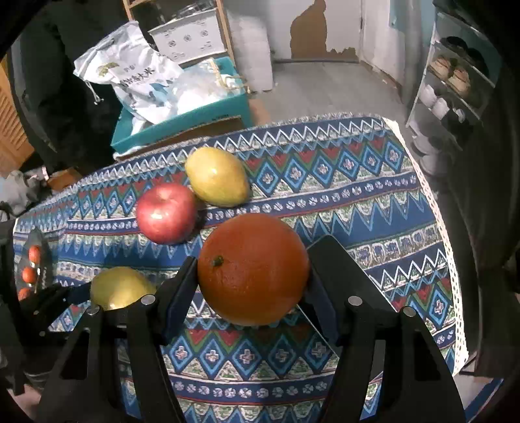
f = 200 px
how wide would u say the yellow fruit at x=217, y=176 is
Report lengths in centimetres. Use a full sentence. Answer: The yellow fruit at x=217, y=176 measures 6.1 cm across.
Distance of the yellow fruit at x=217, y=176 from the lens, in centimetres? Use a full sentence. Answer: The range from the camera to the yellow fruit at x=217, y=176 is 20.7 cm.
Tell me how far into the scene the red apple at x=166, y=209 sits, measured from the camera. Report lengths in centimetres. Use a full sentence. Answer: Relative to the camera, the red apple at x=166, y=209 sits at a depth of 19.1 cm.
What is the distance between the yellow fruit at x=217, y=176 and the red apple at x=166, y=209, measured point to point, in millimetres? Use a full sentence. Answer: Between the yellow fruit at x=217, y=176 and the red apple at x=166, y=209, the distance is 63 mm.
